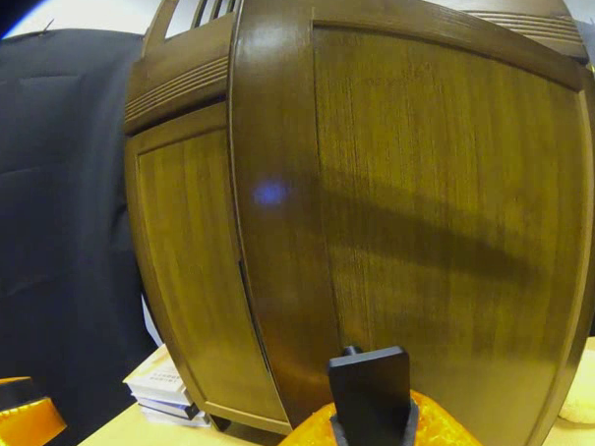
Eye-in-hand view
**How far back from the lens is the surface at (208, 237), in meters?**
0.352

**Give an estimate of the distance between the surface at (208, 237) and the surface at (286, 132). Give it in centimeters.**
24.0

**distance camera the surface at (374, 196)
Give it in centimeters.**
15.6

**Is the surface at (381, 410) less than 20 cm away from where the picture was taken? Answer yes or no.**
yes

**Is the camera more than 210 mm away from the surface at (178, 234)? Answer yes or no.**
yes

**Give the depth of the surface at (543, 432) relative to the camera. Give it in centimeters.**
20.5

